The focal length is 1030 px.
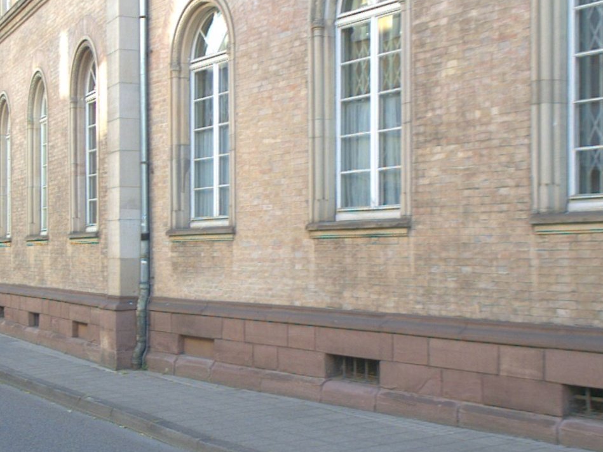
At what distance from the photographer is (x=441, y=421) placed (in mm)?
9218

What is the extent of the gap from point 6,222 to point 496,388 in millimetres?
14570

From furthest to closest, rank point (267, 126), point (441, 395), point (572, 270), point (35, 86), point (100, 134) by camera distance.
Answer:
point (35, 86) > point (100, 134) > point (267, 126) > point (441, 395) > point (572, 270)

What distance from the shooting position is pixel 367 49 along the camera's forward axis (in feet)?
36.6

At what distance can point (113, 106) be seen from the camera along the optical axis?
46.1ft

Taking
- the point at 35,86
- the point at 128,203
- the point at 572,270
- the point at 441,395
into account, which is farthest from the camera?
the point at 35,86

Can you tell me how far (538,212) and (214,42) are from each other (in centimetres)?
571

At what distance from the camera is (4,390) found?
13004mm

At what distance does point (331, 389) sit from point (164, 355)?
3.42 meters

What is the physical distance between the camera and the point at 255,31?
11834 millimetres

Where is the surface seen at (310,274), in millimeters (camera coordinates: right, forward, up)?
(96, 11054, -500)

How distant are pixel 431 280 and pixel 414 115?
4.93ft

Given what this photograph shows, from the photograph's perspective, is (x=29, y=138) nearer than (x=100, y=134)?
No

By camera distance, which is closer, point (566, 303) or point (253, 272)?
point (566, 303)

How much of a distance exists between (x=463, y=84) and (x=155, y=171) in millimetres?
5608

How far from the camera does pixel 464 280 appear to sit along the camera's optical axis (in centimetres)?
930

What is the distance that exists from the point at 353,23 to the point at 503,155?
2.67 meters

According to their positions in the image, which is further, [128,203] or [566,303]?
[128,203]

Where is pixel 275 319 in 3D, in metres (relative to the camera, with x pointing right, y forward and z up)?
(-0.29, 11.37, -0.98)

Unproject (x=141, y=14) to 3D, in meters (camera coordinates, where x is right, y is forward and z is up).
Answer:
(-2.18, 13.90, 2.74)

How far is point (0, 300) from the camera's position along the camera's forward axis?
2064 cm

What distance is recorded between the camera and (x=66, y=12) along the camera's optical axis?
1645 cm

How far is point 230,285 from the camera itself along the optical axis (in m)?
12.3
